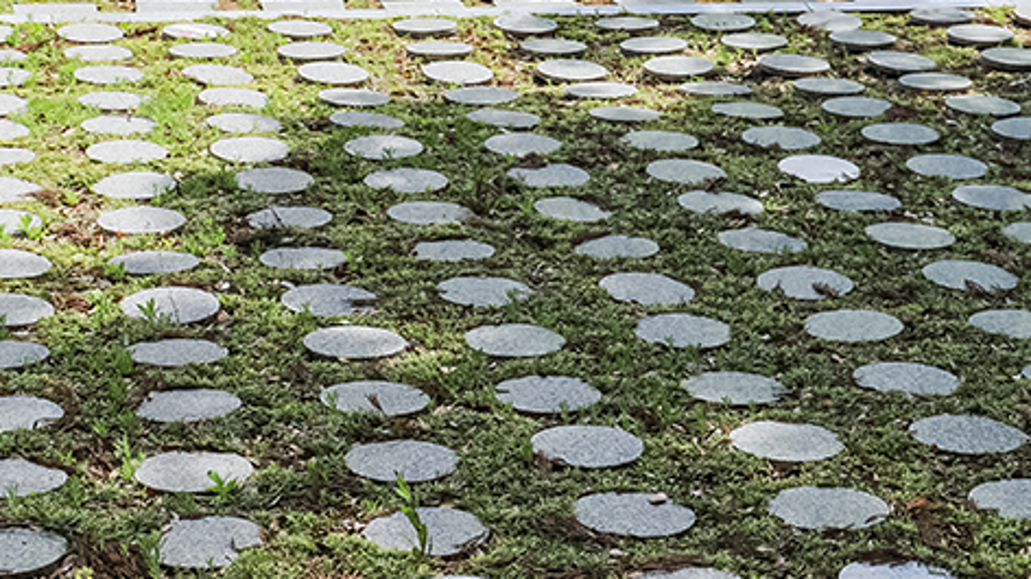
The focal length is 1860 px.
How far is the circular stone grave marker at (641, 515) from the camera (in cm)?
393.9
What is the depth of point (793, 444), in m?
4.270
